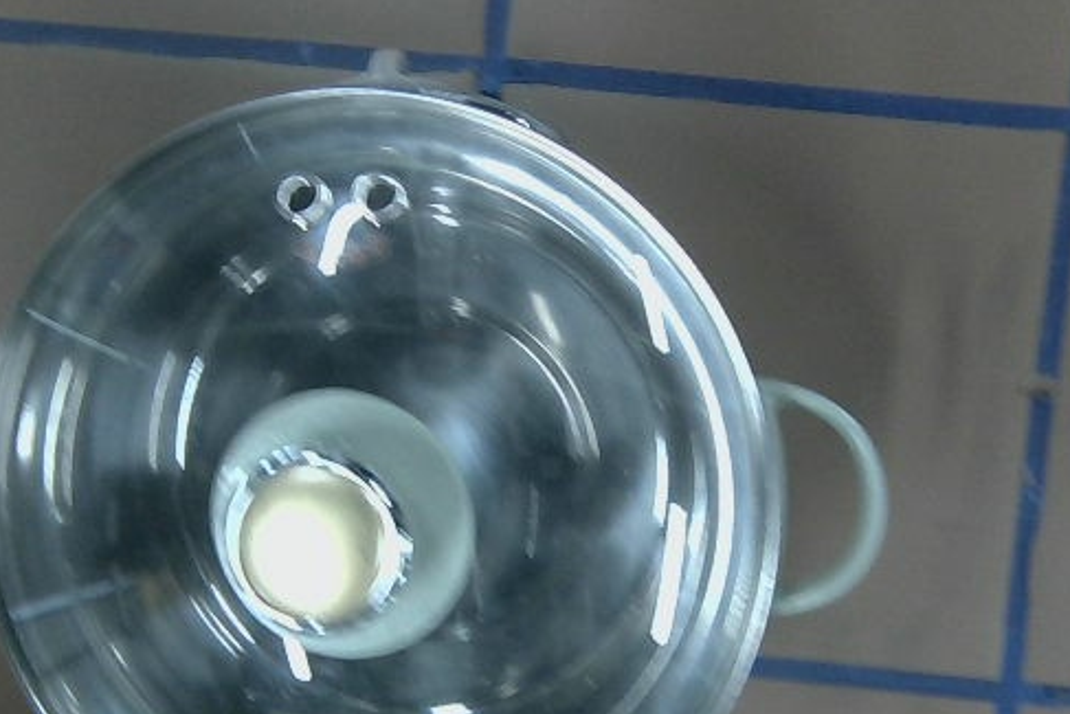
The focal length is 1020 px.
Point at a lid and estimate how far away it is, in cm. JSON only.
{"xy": [374, 495], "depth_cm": 24.9}
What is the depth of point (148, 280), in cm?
30.8
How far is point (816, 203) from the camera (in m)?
0.408
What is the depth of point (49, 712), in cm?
30.5
